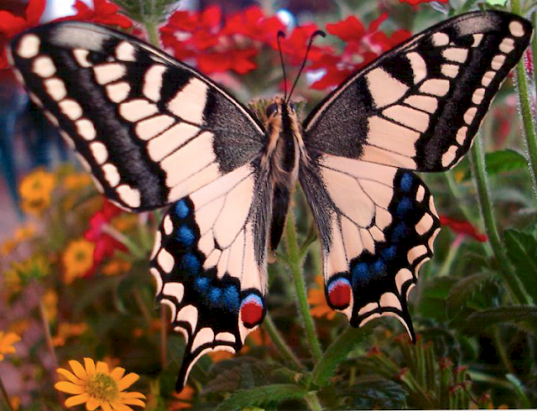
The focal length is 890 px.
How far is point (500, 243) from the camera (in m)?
0.143
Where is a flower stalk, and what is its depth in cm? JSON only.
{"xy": [491, 222], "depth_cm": 14.1}
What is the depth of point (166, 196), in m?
0.127
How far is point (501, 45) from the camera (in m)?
0.121
